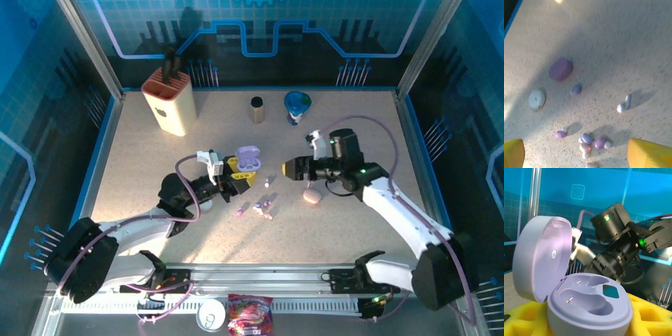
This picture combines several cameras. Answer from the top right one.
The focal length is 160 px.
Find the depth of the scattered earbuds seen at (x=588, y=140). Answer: 27.5 cm
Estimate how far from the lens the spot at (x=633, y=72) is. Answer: 28.2 cm
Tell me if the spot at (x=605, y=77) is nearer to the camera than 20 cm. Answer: No
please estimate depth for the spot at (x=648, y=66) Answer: 27.2 cm
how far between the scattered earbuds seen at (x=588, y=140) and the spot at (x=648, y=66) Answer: 16.2 cm
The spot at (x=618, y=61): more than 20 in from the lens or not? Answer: No
